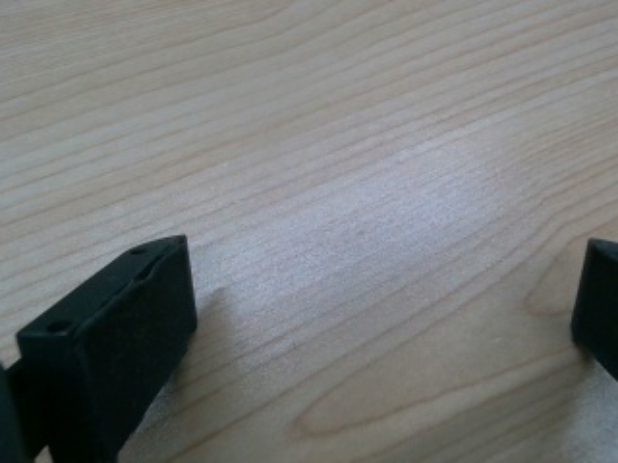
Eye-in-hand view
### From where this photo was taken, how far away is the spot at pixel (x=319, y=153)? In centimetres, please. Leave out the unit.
12.2

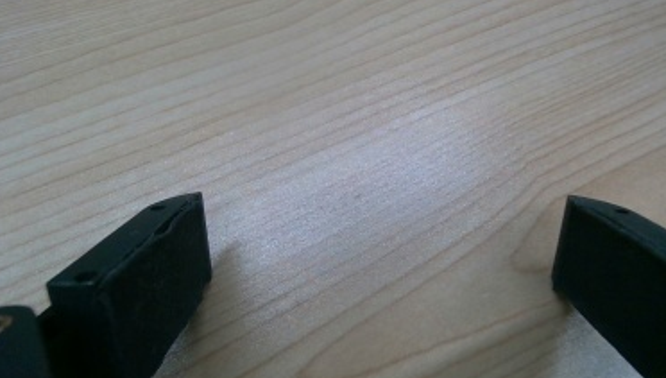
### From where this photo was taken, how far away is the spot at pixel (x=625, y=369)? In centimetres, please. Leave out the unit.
8.6

